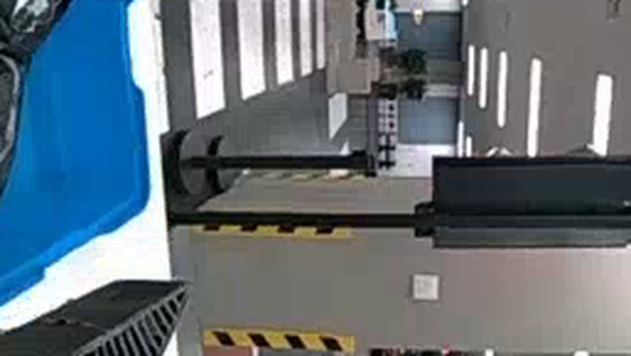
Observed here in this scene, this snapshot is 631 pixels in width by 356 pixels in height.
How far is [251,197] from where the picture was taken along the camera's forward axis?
301.3 cm

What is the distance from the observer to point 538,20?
649.9cm

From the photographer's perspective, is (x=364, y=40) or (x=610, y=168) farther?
(x=364, y=40)

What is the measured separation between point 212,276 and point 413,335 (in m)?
1.07

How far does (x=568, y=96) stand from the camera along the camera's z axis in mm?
5164

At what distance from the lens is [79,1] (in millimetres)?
496

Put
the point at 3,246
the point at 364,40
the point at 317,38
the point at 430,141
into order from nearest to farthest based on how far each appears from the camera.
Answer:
the point at 3,246 → the point at 317,38 → the point at 364,40 → the point at 430,141

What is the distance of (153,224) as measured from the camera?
28.85 inches

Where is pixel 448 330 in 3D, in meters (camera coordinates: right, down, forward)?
(0.679, 0.774, 2.701)

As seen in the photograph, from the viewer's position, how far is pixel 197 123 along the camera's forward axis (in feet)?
9.24

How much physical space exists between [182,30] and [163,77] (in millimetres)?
308

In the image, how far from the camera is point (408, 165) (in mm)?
10939

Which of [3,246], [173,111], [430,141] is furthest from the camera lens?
[430,141]

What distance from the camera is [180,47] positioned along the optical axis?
2.58m

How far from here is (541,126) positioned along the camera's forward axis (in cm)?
629.9

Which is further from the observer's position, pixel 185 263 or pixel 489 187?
pixel 185 263

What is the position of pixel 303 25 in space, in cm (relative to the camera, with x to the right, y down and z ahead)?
(-11.6, -153.2, 528.7)

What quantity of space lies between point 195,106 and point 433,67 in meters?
8.44

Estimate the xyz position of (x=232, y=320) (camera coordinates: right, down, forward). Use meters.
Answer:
(-0.418, 0.730, 2.873)

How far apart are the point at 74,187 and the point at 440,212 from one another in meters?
1.42

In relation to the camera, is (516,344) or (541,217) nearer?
(541,217)

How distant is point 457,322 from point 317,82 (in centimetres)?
409.7

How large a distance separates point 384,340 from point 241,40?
2.02m
